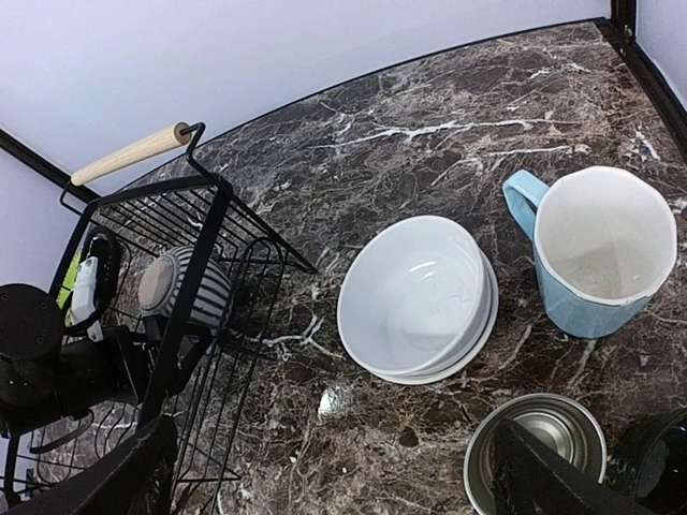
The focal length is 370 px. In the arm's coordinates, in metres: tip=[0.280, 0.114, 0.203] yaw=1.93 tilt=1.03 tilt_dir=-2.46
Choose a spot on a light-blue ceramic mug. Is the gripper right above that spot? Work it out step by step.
Light-blue ceramic mug: pixel (599, 227)
Spot straight below the gripper: (456, 437)
Gap right in the image: about 0.128 m
Gap up in the image: about 0.116 m
Image right, in the arm's axes = (cos(yaw), sin(yaw)) = (cos(1.93), sin(1.93)) = (-0.352, 0.936)
Image up, in the arm's axes = (-sin(yaw), cos(yaw)) = (-0.936, -0.352)
Move = gap right * image right + gap up * image up = 0.128 * (-0.352, 0.936) + 0.116 * (-0.936, -0.352) = (-0.154, 0.079) m
Goal = tip + move = (0.280, 0.114) + (-0.154, 0.079) = (0.126, 0.193) m
Length of the move = sqrt((-0.154)^2 + 0.079^2) = 0.173 m
Lined up (within 0.02 m)? 0.173 >= 0.02, so no
